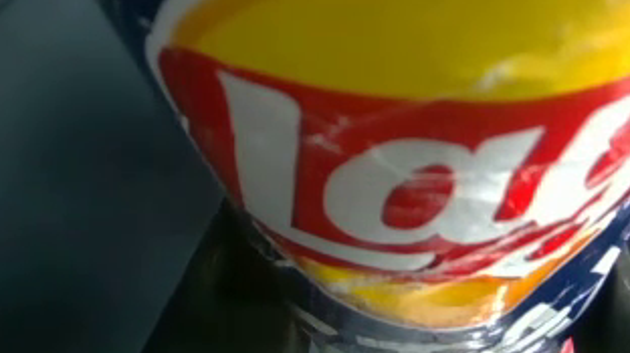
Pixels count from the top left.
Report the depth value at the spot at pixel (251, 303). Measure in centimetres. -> 8.1 cm
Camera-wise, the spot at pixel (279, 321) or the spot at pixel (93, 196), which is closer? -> the spot at pixel (279, 321)
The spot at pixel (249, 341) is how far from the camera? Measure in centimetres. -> 7.7 cm
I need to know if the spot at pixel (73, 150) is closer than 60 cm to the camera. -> yep
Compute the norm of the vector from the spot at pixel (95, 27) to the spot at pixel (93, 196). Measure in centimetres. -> 8.8 cm
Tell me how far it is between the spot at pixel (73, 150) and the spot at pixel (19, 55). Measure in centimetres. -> 5.8 cm
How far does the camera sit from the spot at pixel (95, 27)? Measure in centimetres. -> 33.3 cm
